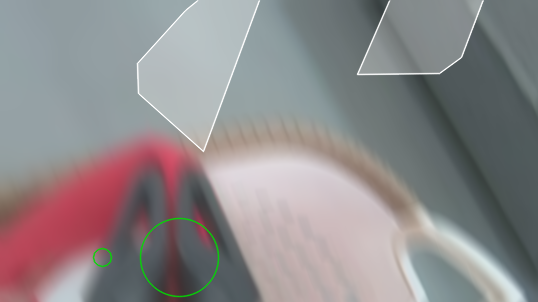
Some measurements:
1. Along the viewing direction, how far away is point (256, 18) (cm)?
About 41.4 cm
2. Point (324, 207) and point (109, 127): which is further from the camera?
Point (109, 127)
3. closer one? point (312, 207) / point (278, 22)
Point (312, 207)
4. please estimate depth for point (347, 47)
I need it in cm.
About 46.1 cm
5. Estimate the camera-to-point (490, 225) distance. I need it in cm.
About 43.6 cm
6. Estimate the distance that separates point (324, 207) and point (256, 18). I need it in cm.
About 25.3 cm
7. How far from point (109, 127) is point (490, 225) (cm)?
About 31.3 cm
